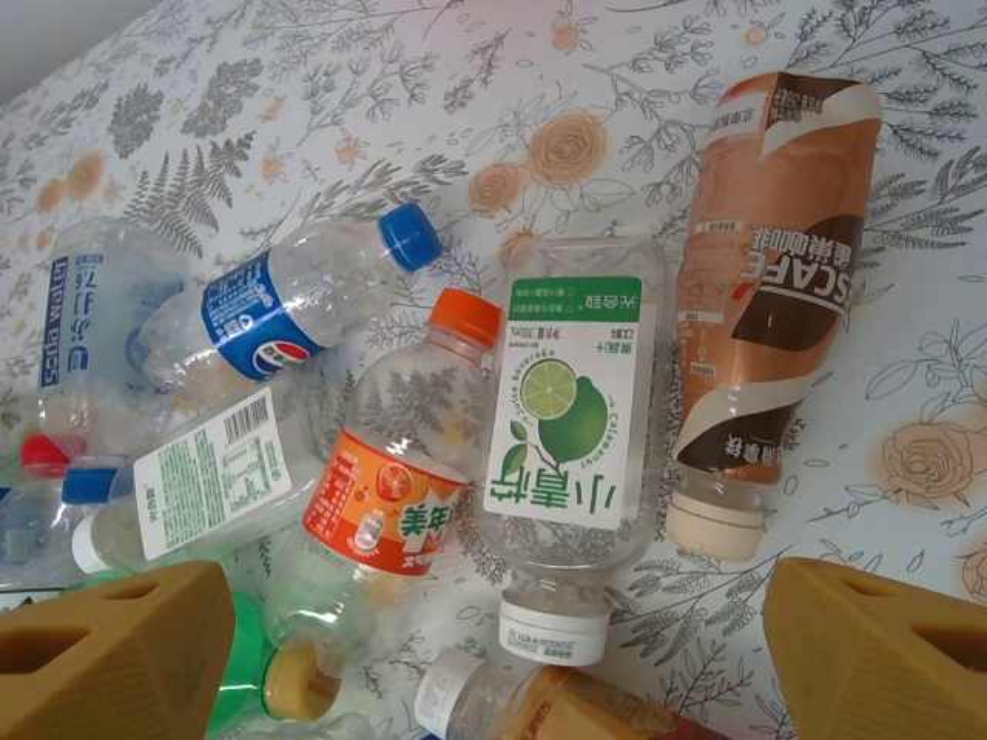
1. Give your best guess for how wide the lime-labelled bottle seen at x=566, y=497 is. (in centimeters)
6.4 cm.
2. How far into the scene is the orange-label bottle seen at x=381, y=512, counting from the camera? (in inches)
9.0 in.
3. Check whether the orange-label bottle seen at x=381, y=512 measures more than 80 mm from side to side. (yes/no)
No.
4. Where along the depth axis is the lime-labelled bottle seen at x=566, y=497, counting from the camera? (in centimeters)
21.6 cm.
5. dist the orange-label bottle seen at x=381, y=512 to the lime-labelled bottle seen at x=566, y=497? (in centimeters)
7.0 cm.
